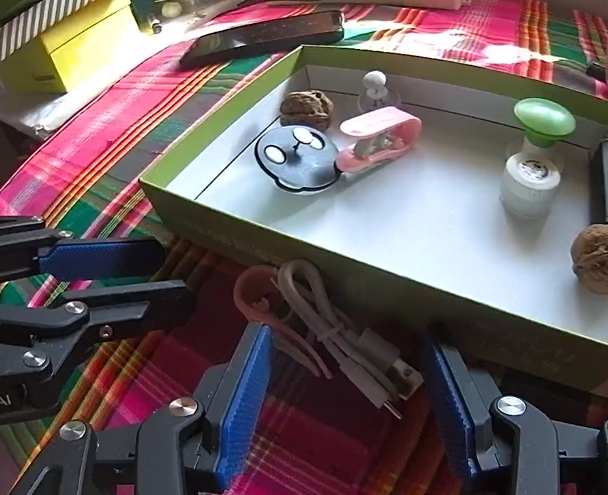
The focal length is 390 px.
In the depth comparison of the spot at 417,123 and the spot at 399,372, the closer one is the spot at 399,372.
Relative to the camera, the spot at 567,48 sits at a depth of 260mm.
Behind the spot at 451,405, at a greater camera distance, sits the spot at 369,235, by 85mm.
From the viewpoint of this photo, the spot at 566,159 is 170mm away.
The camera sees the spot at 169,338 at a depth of 156mm.
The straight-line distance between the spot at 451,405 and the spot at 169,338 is 119mm.
